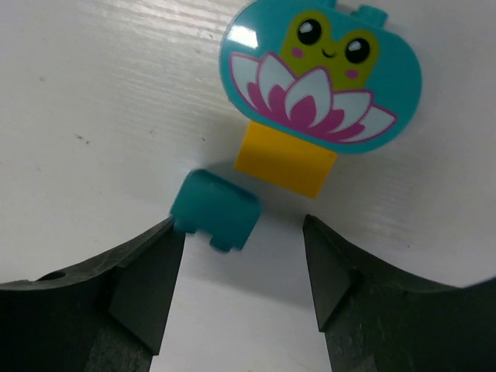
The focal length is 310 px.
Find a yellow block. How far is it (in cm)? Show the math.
Pixel: (274, 156)
Opposite edges: (243, 144), (326, 176)
Size in pixels = sqrt((326 - 243)^2 + (176 - 144)^2) = 89 px
True size ≈ 3.1 cm
Distance = focal length * true size / size in pixels = 310 * 3.1 / 89 = 10.8 cm
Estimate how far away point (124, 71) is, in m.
0.132
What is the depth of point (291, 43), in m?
0.091
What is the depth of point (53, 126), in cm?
14.8
